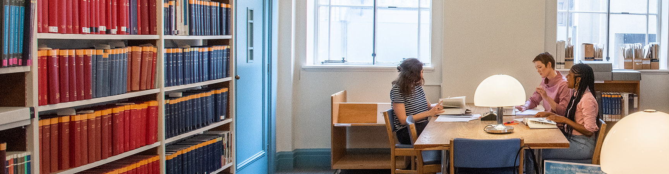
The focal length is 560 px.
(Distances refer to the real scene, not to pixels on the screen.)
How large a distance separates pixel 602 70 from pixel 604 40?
716 millimetres

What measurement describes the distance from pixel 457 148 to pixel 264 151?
8.29 feet

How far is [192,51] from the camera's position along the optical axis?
11.5 feet

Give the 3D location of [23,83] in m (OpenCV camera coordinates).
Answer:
(-1.26, -0.01, 2.28)

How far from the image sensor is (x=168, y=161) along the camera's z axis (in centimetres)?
334

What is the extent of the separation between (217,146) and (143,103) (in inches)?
33.9

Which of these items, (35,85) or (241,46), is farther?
(241,46)

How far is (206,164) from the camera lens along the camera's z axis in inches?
148

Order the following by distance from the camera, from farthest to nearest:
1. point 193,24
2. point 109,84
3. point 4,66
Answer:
point 193,24, point 109,84, point 4,66

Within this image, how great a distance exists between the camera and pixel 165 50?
10.6ft

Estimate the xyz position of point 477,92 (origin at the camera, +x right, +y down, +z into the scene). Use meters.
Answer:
(0.94, 0.04, 3.69)

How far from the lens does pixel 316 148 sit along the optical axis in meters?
5.95

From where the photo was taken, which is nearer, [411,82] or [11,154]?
[11,154]

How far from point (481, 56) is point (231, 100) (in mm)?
2706

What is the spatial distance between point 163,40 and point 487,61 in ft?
11.3

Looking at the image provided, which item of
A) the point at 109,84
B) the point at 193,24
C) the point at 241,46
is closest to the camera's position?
the point at 109,84

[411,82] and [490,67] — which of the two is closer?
[411,82]

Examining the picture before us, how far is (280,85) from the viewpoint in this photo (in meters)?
5.66

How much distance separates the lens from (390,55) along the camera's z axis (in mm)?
6012

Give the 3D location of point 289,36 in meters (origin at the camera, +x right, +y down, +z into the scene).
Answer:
(-0.45, -0.50, 5.58)

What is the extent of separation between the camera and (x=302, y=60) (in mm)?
5801

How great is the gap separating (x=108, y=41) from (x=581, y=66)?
3.15 m

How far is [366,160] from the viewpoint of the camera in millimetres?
5570
